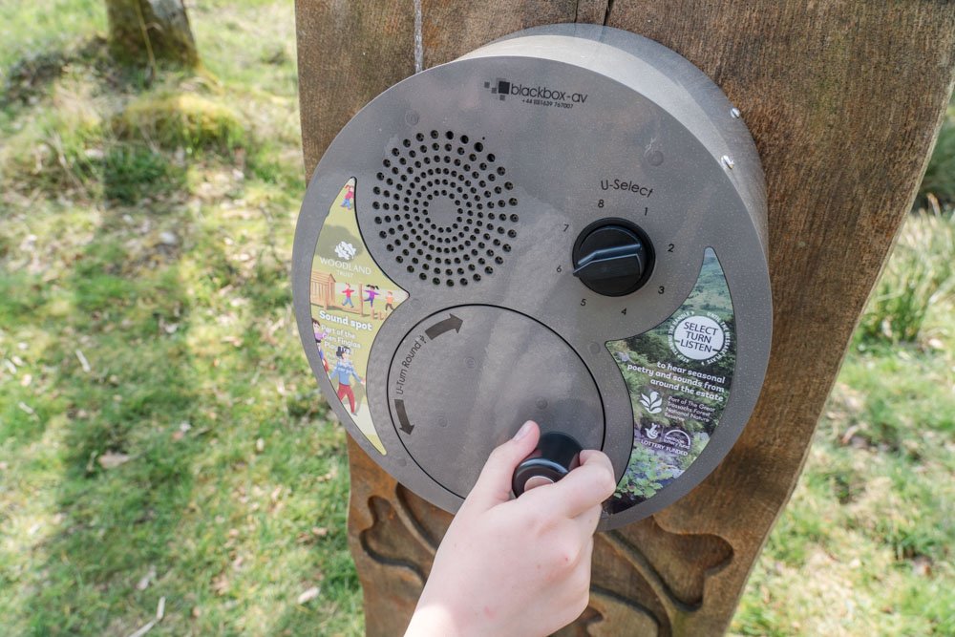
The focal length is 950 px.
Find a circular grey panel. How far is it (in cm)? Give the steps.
Location: (485, 390)
Edge pixels: (388, 401), (592, 376)
Size in the image = sqrt((592 - 388)**2 + (401 - 376)**2) = 206 px
Real size ~ 11.5 cm
Distance = focal length * real size / size in the image = 950 * 11.5 / 206 = 53.0 cm
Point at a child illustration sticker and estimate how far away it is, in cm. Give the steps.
Location: (349, 307)
Edge pixels: (345, 183), (383, 455)
Size in the image = sqrt((383 - 345)**2 + (455 - 183)**2) = 275 px
Real size ~ 15.6 cm
Distance = focal length * real size / size in the image = 950 * 15.6 / 275 = 53.9 cm
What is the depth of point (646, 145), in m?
0.449
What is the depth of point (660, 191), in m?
0.455
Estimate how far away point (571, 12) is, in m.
0.520
